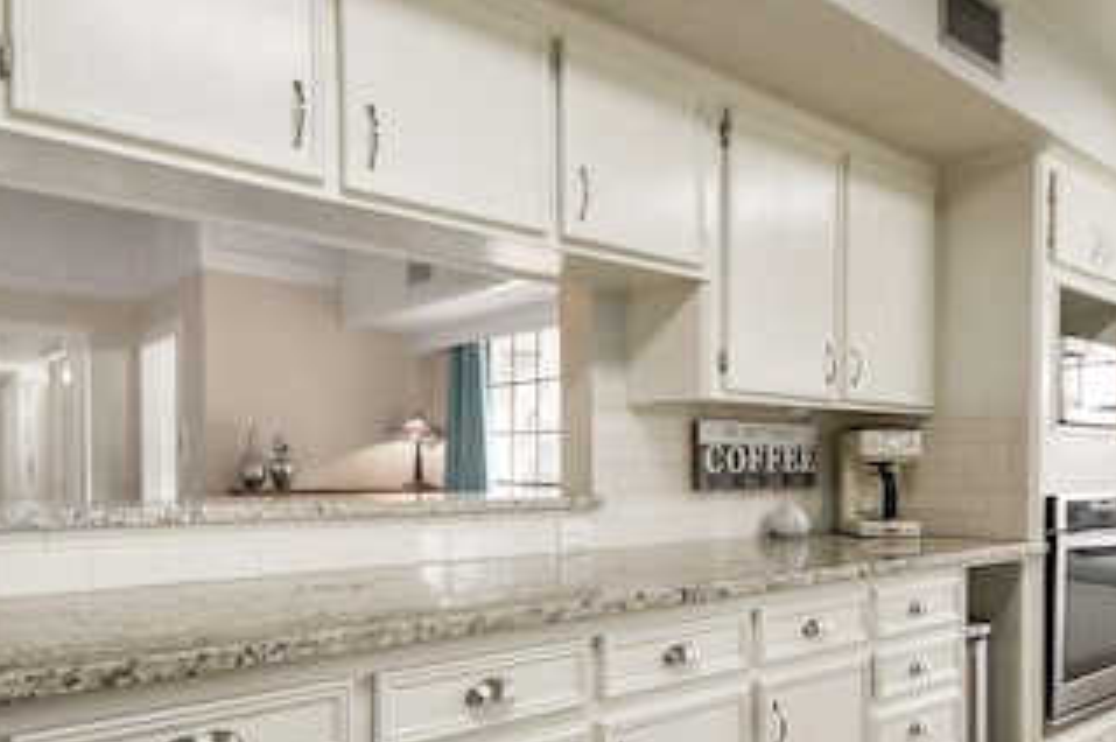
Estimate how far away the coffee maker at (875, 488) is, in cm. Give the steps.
Edges: (880, 427), (880, 537)
Real size ~ 37.7 cm
Size in pixels = 537 - 427 = 110 px
Focal length ~ 920 px
Distance = focal length * real size / size in pixels = 920 * 37.7 / 110 = 315.3 cm
